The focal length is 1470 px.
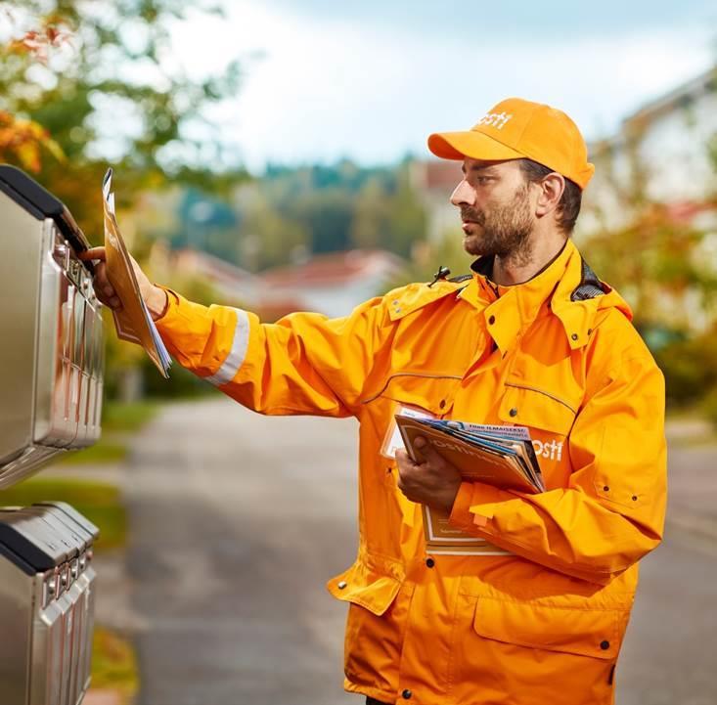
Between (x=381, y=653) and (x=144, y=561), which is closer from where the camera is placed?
(x=381, y=653)

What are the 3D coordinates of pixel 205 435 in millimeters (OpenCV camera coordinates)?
(-3483, 1898, 33656)

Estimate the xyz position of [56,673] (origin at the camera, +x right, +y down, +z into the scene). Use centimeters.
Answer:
(-63, 67, 307)

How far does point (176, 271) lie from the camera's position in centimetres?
6694

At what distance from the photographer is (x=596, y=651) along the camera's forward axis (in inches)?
139

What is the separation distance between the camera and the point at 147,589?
11688mm

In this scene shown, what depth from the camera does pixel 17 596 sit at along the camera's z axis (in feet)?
9.56

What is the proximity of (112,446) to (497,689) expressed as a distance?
85.8 feet

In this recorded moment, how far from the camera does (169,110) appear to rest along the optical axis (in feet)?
40.6

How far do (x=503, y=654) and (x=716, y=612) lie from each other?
25.2 ft

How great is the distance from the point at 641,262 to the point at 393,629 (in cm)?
3310

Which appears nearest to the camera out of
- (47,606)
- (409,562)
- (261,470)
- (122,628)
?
(47,606)

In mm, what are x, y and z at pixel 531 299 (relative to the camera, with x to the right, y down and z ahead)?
(432, -132, 3676)

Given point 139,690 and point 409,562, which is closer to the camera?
point 409,562

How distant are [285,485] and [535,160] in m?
17.3

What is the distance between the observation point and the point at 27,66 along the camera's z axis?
402 inches

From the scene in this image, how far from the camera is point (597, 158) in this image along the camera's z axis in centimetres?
3778

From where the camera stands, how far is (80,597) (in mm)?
3484

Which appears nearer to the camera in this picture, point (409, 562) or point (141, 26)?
point (409, 562)

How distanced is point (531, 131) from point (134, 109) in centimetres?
913

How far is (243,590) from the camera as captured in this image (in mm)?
11719

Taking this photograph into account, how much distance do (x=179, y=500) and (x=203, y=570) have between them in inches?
242

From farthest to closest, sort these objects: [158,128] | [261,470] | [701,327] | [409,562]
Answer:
[701,327]
[261,470]
[158,128]
[409,562]
